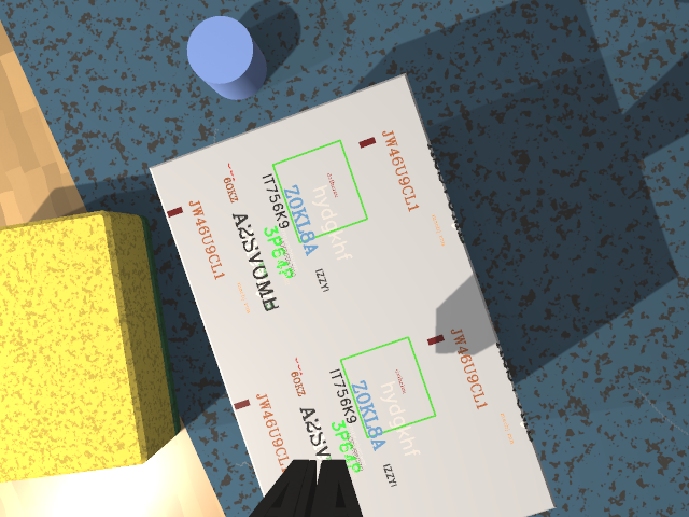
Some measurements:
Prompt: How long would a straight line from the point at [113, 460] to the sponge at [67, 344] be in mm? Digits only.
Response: 54

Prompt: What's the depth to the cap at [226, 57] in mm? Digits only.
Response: 224

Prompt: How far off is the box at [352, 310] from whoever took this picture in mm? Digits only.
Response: 145

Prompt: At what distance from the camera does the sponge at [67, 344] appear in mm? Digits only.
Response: 220

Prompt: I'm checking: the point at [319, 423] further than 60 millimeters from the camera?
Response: yes

